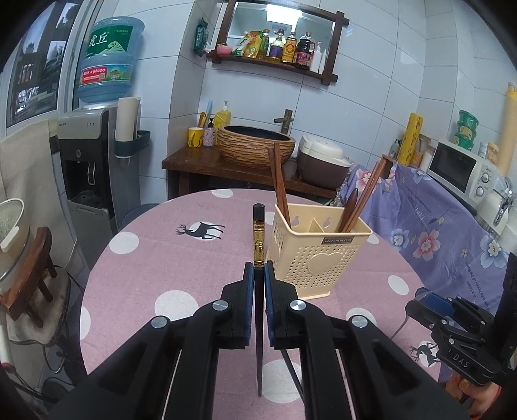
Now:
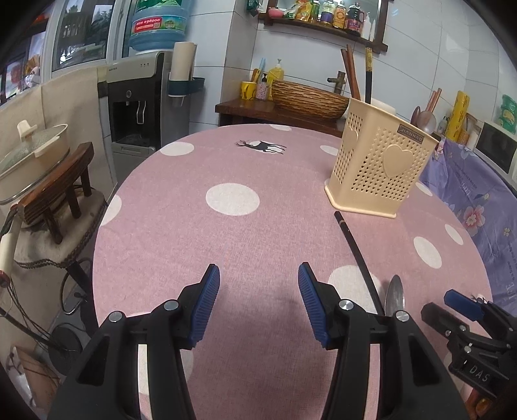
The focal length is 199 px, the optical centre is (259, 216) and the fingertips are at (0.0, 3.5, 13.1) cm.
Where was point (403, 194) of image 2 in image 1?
[335, 279]
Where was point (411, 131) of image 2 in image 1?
[337, 238]
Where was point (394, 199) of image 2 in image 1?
[325, 285]
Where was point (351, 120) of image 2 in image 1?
[276, 230]
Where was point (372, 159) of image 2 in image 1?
[295, 269]
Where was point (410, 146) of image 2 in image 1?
[338, 248]
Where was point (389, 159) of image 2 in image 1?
[314, 265]
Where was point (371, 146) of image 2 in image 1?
[294, 261]
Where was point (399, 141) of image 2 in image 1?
[324, 249]
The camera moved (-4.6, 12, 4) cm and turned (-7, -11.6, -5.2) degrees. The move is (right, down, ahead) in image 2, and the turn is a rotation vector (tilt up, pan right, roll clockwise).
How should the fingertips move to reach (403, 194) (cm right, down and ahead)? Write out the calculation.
Same point in image 1: (335, 279)
Lens distortion: too large to triangulate
Depth ≈ 25.3 cm
Right of the camera ≈ 23.0 cm
Down from the camera ≈ -3.5 cm
From the fingertips = (right, down, depth) − fingertips = (23.0, -3.5, 25.3) − (0.0, 3.5, 13.1) = (23.0, -7.0, 12.2) cm
Is that point where the fingertips would close? no
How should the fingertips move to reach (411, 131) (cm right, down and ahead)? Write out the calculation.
Same point in image 1: (337, 238)
Lens distortion: too large to triangulate
Depth ≈ 18.1 cm
Right of the camera ≈ 19.5 cm
Down from the camera ≈ -10.9 cm
From the fingertips = (right, down, depth) − fingertips = (19.5, -10.9, 18.1) − (0.0, 3.5, 13.1) = (19.5, -14.4, 5.0) cm
Is that point where the fingertips would close? no
